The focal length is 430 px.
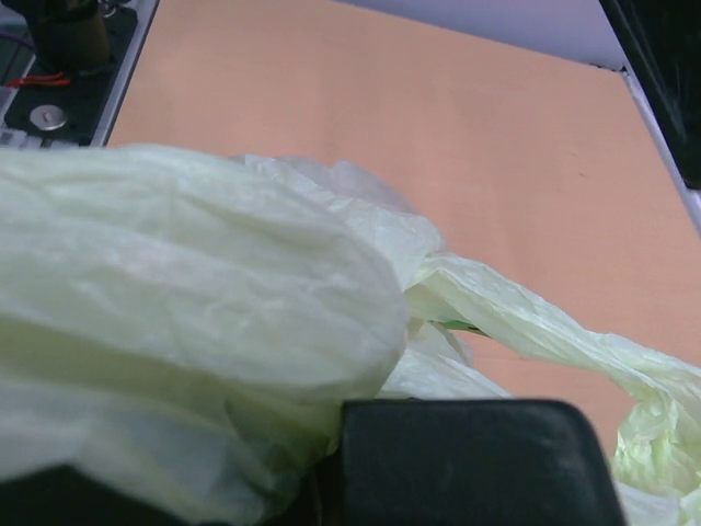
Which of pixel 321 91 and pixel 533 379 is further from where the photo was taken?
pixel 321 91

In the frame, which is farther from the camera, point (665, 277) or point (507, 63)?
point (507, 63)

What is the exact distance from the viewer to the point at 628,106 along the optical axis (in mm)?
665

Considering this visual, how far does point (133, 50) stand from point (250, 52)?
129mm

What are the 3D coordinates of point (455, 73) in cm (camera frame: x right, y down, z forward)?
(14.1, -26.5, 59.4)

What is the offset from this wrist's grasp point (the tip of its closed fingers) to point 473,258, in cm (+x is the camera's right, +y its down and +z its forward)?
(12.9, -2.8, 29.2)

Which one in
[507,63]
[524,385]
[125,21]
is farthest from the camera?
[507,63]

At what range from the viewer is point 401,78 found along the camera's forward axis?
0.561 metres

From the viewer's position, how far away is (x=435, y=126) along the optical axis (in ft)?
1.738

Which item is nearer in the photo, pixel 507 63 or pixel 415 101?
pixel 415 101

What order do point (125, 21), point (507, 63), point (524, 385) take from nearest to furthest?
point (524, 385)
point (125, 21)
point (507, 63)

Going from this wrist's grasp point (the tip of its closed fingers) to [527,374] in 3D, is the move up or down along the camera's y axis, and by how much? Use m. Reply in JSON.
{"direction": "down", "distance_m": 0.079}

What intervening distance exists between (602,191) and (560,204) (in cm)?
8.2

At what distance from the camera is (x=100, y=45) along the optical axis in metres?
0.412

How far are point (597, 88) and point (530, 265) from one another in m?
0.401

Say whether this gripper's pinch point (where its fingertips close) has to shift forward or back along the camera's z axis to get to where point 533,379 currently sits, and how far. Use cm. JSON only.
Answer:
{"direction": "forward", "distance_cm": 24.2}

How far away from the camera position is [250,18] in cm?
54.8

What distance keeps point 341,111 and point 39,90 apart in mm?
300

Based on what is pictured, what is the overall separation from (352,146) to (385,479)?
1.552ft

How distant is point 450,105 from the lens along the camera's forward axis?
0.558 meters

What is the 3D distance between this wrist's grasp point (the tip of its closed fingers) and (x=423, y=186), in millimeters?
353

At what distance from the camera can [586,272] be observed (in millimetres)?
472

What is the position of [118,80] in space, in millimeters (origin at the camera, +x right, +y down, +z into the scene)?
(-241, -191, 442)

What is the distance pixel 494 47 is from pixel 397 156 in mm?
315

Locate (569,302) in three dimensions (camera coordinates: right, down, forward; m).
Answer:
(0.223, 0.038, 0.444)

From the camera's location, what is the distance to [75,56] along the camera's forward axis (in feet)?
1.318

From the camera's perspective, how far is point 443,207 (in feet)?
1.531
